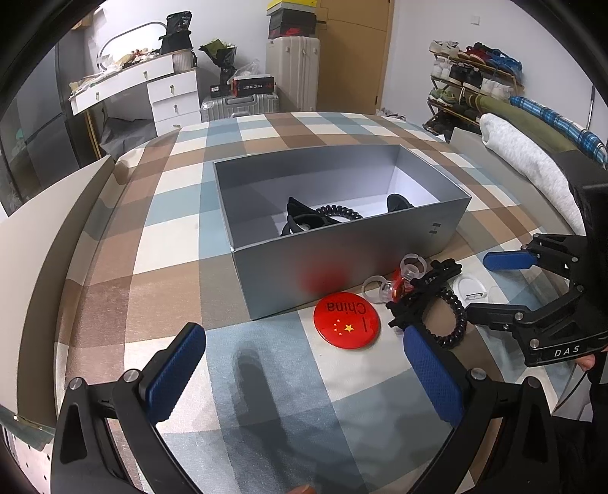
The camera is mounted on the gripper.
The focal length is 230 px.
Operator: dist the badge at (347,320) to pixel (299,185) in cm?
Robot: roughly 12.4 centimetres
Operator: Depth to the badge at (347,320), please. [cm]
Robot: The depth is 14.1 centimetres.
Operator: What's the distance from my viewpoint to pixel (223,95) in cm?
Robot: Estimated at 111.9 centimetres.
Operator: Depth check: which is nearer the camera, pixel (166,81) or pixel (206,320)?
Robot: Pixel (206,320), I think.
